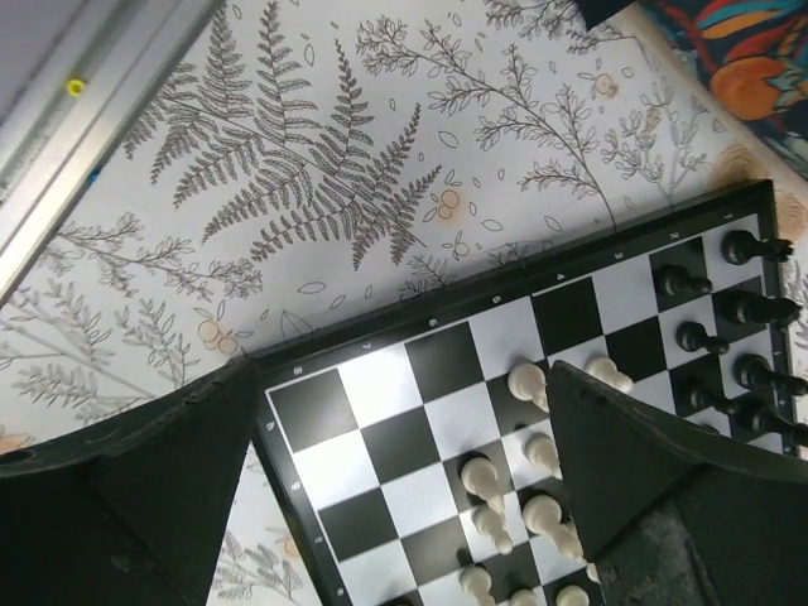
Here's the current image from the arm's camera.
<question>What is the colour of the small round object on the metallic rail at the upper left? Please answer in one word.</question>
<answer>Yellow</answer>
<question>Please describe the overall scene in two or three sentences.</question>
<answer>A chessboard with light and dark pieces lies at an angle on a pale surface decorated with ferns and other botanical drawings. Two dark gripper fingers extend into the view from the lower left and lower right, partly covering the board. A metallic rail crosses the upper left corner, and a colourful patterned item is visible at the upper right.</answer>
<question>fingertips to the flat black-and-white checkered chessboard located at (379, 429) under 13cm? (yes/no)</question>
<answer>yes</answer>
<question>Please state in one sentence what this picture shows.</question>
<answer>The picture shows a gripper's view from above of a chessboard with pieces on it, resting on a surface with a botanical pattern.</answer>
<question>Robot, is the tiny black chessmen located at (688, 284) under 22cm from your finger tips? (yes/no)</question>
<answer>yes</answer>
